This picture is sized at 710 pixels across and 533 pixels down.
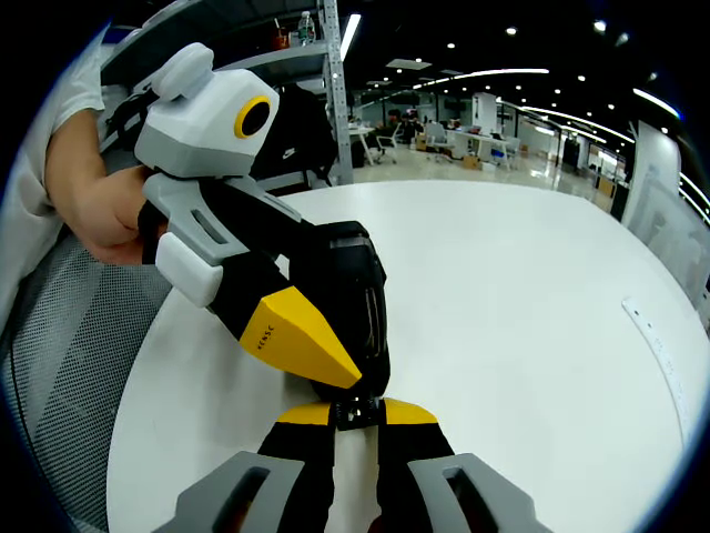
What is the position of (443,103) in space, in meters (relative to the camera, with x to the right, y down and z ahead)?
(2.223, -4.664, 4.566)

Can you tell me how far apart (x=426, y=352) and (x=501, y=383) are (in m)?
0.061

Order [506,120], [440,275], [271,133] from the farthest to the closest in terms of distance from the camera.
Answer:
[506,120], [271,133], [440,275]

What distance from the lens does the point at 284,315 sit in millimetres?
76

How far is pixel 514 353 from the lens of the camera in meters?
0.145

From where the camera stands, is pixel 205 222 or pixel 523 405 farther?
pixel 523 405

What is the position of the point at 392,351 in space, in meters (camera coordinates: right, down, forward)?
(0.025, 0.051, 0.165)

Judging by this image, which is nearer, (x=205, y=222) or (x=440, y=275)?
(x=205, y=222)

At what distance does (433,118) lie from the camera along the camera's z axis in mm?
4791

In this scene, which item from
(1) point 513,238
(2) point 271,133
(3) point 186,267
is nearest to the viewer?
(3) point 186,267

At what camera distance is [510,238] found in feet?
0.919

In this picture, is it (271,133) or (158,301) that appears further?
(271,133)

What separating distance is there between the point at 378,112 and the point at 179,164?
6.389 m

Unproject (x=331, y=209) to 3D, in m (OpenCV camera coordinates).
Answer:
(-0.048, -0.128, 0.402)

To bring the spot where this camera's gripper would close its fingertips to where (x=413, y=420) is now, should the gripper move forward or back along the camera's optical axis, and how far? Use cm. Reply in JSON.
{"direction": "back", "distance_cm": 4.5}

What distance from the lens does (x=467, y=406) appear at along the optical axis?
0.121 metres

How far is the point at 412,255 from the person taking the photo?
0.260m

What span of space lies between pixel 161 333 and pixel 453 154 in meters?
5.004

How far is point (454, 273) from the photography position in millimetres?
228

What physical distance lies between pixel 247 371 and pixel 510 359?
198 mm

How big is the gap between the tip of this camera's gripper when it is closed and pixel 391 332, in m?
0.062

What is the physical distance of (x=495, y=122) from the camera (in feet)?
12.287

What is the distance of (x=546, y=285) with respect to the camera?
0.647 feet

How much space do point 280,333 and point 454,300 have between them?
0.166 metres

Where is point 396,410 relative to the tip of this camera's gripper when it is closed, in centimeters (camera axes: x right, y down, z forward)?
(1.2, -0.7, -3.6)

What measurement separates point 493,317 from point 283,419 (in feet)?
0.580

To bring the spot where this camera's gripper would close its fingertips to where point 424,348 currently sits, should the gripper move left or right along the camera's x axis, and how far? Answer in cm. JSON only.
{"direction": "right", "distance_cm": 4.4}
